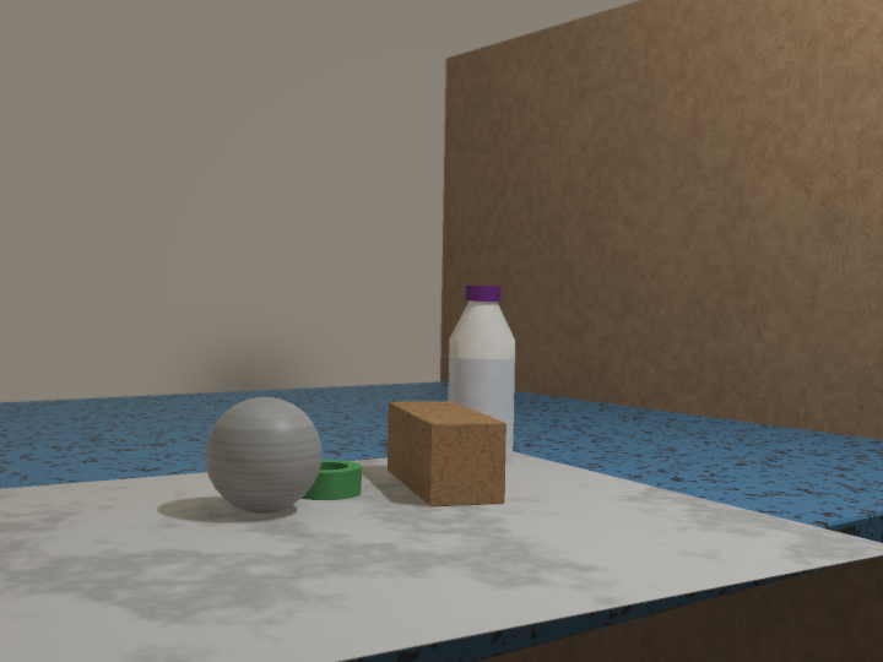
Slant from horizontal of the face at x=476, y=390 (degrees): 90
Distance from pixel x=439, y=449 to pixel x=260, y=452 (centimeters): 12.3
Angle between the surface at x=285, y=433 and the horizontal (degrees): 62
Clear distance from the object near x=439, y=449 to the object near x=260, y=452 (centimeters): 7.2
